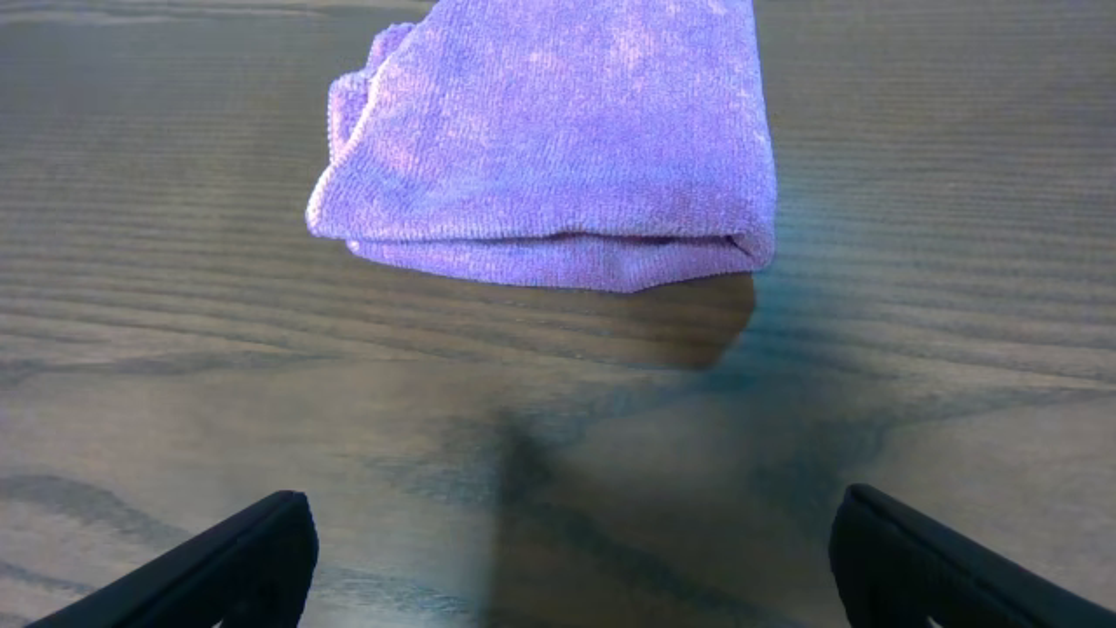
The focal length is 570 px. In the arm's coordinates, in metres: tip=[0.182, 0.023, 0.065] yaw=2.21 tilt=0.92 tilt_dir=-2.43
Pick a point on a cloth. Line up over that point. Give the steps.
Cloth: at (551, 159)
Spot straight below the gripper: (581, 548)
Gap right in the image ≈ -0.007 m
Gap up in the image ≈ 0.113 m
Image right, in the arm's axes = (cos(yaw), sin(yaw)) = (cos(2.21), sin(2.21)) = (-0.597, 0.803)
Image up, in the arm's axes = (-sin(yaw), cos(yaw)) = (-0.803, -0.597)
Move = gap right × image right + gap up × image up = -0.007 × (-0.597, 0.803) + 0.113 × (-0.803, -0.597) = (-0.087, -0.073) m
Goal = tip + move = (0.182, 0.023) + (-0.087, -0.073) = (0.095, -0.050) m
Length of the move = √((-0.087)² + (-0.073)²) = 0.114 m
Lined up already (within 0.02 m)? 0.114 ≥ 0.02, so no
